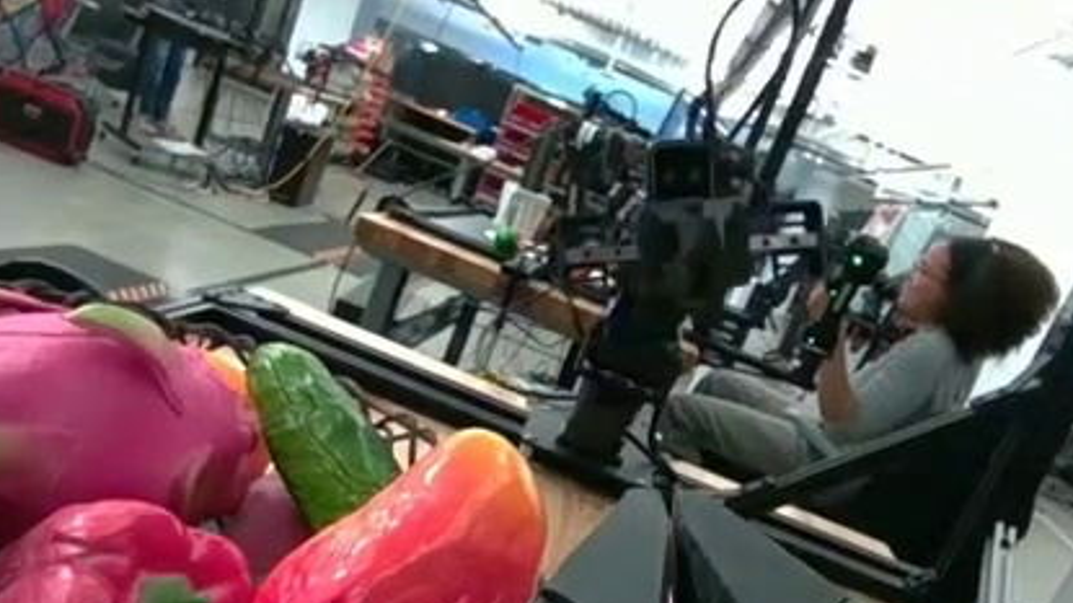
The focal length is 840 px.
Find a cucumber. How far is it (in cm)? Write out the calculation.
Position in the image: (332, 456)
Edge pixels: (270, 450), (356, 401)
Size in the image = sqrt((356 - 270)^2 + (450 - 401)^2) = 99 px
True size: about 3.8 cm
Depth = focal length * true size / size in the image = 840 * 3.8 / 99 = 32.2 cm
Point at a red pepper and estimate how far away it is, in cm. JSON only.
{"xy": [109, 601], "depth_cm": 23.1}
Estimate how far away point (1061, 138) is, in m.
4.808
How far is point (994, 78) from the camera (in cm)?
485.9
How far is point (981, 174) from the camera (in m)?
5.007
